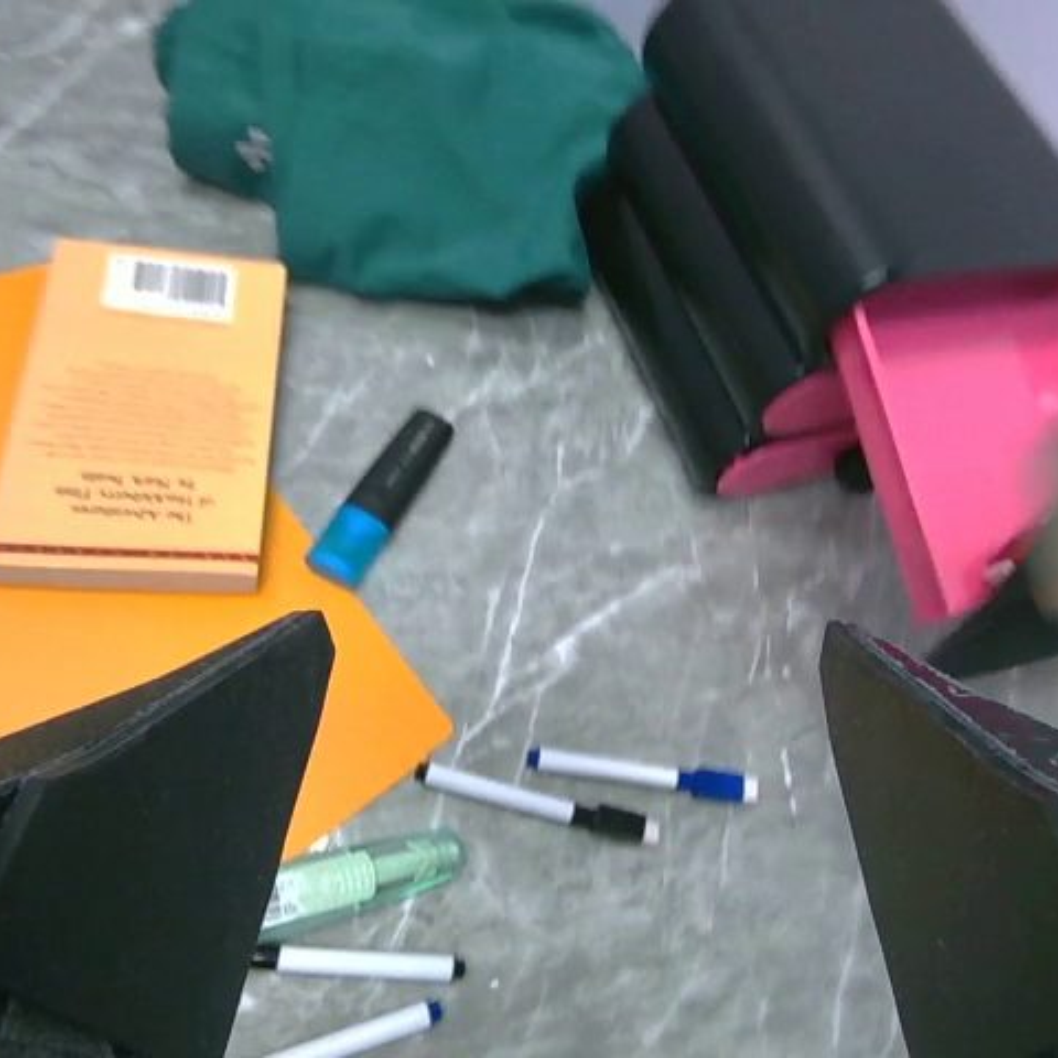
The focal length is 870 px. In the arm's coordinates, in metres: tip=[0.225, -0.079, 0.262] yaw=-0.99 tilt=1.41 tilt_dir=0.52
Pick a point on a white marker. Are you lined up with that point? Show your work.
White marker: at (607, 821)
Spot straight below the gripper: (403, 857)
Error right in the image ≈ 0.086 m
Error up in the image ≈ 0.020 m
Image right, in the arm's axes = (cos(yaw), sin(yaw)) = (cos(-0.99), sin(-0.99)) = (0.549, -0.836)
Image up, in the arm's axes = (-sin(yaw), cos(yaw)) = (0.836, 0.549)
Move = error right × image right + error up × image up = 0.086 × (0.549, -0.836) + 0.020 × (0.836, 0.549) = (0.064, -0.061) m
New position = tip + move = (0.225, -0.079) + (0.064, -0.061) = (0.289, -0.140) m
Distance to move = √(0.064² + (-0.061)²) = 0.088 m
Lined up (within 0.02 m)? 0.088 ≥ 0.02, so no
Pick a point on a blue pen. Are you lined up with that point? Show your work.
Blue pen: at (710, 783)
Spot straight below the gripper: (403, 857)
Error right in the image ≈ 0.138 m
Error up in the image ≈ 0.040 m
Image right, in the arm's axes = (cos(yaw), sin(yaw)) = (cos(-0.99), sin(-0.99)) = (0.549, -0.836)
Image up, in the arm's axes = (-sin(yaw), cos(yaw)) = (0.836, 0.549)
Move = error right × image right + error up × image up = 0.138 × (0.549, -0.836) + 0.040 × (0.836, 0.549) = (0.109, -0.093) m
New position = tip + move = (0.225, -0.079) + (0.109, -0.093) = (0.334, -0.172) m
Distance to move = √(0.109² + (-0.093)²) = 0.143 m
Lined up (within 0.02 m)? 0.143 ≥ 0.02, so no
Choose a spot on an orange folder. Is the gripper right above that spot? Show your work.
Orange folder: at (1, 660)
Spot straight below the gripper: (403, 857)
Error right in the image ≈ -0.168 m
Error up in the image ≈ 0.066 m
Image right, in the arm's axes = (cos(yaw), sin(yaw)) = (cos(-0.99), sin(-0.99)) = (0.549, -0.836)
Image up, in the arm's axes = (-sin(yaw), cos(yaw)) = (0.836, 0.549)
Move = error right × image right + error up × image up = -0.168 × (0.549, -0.836) + 0.066 × (0.836, 0.549) = (-0.037, 0.177) m
New position = tip + move = (0.225, -0.079) + (-0.037, 0.177) = (0.188, 0.098) m
Distance to move = √((-0.037)² + 0.177²) = 0.181 m
Lined up (within 0.02 m)? 0.181 ≥ 0.02, so no
